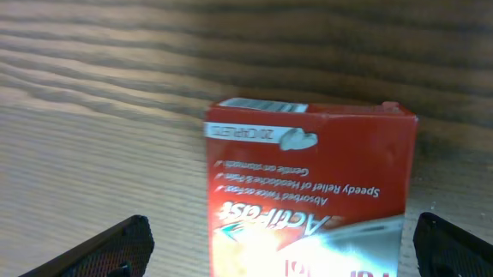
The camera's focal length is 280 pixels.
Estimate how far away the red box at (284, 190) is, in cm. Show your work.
Actual size ≈ 6.6 cm
Opposite edges: (208, 190), (407, 190)
Apparent size = 407 - 208 = 199 px
Distance = focal length * actual size / apparent size = 280 * 6.6 / 199 = 9.3 cm
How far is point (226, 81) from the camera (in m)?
0.126
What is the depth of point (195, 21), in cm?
12.5
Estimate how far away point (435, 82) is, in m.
0.106
